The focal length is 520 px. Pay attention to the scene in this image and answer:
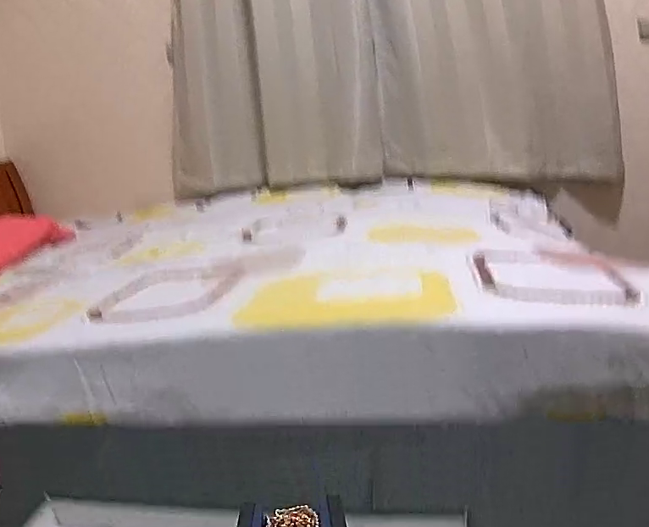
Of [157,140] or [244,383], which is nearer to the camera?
[244,383]

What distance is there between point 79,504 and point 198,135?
1.741m

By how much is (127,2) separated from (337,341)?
6.532ft

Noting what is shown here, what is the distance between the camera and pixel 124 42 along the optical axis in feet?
6.335

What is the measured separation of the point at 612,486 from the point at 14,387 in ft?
2.352

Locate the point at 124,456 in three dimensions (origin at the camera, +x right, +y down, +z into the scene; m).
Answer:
(-0.211, 0.195, 0.487)

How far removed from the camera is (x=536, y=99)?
1688 millimetres

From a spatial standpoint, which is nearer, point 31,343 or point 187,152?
point 31,343

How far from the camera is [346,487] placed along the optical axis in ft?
1.342

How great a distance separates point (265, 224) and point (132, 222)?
0.733 m

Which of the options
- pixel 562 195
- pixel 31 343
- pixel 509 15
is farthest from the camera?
pixel 562 195

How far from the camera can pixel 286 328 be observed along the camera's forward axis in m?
0.549

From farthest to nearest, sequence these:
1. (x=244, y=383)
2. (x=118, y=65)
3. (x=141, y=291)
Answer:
(x=118, y=65), (x=141, y=291), (x=244, y=383)

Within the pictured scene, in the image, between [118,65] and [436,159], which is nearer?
[436,159]

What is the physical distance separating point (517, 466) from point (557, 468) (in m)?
0.038

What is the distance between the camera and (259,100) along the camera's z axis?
185.9cm

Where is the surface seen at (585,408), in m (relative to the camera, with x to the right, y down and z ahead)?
(0.277, 0.138, 0.482)

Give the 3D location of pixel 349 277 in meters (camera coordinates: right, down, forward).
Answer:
(0.034, 0.019, 0.721)

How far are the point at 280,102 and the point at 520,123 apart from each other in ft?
2.763

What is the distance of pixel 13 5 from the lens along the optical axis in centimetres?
191.8

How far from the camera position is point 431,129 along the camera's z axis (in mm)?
1773

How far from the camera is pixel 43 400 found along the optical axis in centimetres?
59.6

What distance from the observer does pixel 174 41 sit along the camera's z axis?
186.8 cm
